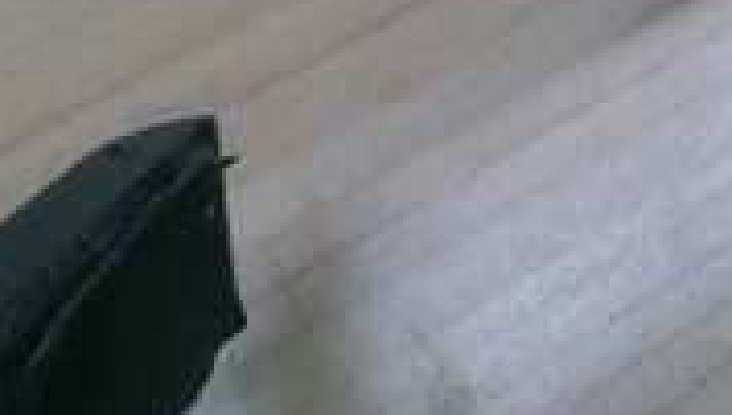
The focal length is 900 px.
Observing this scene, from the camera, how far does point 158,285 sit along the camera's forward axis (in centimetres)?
8.3

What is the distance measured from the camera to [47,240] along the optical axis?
73mm

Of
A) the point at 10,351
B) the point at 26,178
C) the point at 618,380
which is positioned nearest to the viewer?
the point at 10,351

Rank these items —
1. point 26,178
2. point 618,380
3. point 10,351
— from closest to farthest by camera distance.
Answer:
point 10,351 → point 618,380 → point 26,178

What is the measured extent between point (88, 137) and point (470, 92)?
5.4 centimetres

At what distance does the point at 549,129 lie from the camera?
4.65 inches

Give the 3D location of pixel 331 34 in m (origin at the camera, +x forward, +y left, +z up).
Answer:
(0.129, 0.005, 0.025)

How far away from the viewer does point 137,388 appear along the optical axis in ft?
0.265

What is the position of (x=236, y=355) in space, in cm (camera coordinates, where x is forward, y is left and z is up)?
(11.9, 1.5, -1.8)

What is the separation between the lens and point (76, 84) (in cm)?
13.6

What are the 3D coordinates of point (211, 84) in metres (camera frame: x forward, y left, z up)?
(0.131, 0.021, 0.018)

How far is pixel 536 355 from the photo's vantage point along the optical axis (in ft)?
0.362

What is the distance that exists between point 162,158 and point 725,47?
76 mm

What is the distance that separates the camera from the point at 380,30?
0.420ft

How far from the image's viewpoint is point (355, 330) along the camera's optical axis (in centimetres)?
11.6

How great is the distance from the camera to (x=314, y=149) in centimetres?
12.5

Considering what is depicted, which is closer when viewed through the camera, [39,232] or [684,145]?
[39,232]

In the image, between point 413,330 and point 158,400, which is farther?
point 413,330

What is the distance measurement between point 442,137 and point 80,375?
0.203ft

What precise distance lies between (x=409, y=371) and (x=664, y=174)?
4.1cm
